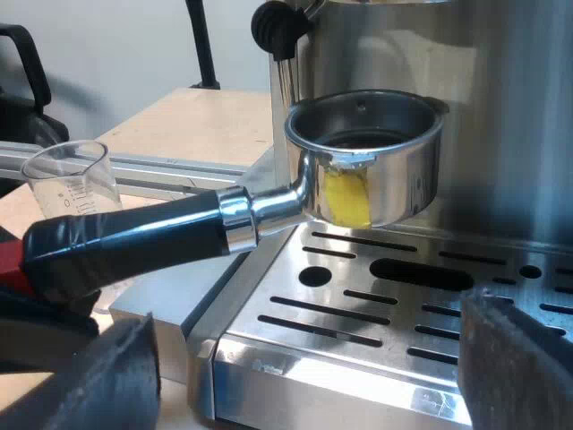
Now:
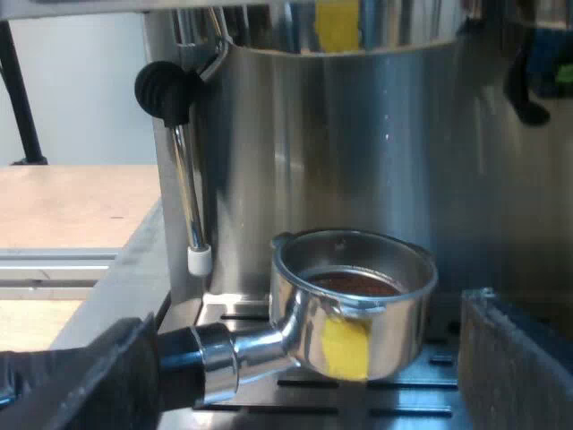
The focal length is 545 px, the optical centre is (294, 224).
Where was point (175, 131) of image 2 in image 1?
[282, 65]
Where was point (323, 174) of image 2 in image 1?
hidden
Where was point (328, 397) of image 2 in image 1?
[381, 311]
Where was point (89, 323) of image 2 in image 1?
hidden
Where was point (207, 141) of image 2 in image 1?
[311, 75]
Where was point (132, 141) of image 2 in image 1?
hidden
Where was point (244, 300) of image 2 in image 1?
hidden
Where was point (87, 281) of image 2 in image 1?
hidden
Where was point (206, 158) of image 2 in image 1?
[310, 90]
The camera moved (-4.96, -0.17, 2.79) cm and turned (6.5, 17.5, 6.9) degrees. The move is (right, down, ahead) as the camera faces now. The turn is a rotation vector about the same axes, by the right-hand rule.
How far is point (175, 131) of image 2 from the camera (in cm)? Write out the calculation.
Same point in image 1: (282, 65)
Lens distortion: small
Without the rotation = (282, 65) rotated by (-6.5, -17.5, -6.9) degrees = (95, 136)
Disparity in x = 95 - 175 = -80 px
Pixels from centre = 95 - 294 = -199 px
Depth = (focal length * move right - pixels from centre * move ahead) / disparity = (545 * (-4.96) - (-199) * 2.79) / (-80) = (-2703.2 - (-555.21)) / (-80) = -2147.99 / (-80) = 26.8 cm
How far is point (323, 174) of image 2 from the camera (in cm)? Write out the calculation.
Same point in image 1: hidden, so can't triangulate
Depth: about 28.4 cm
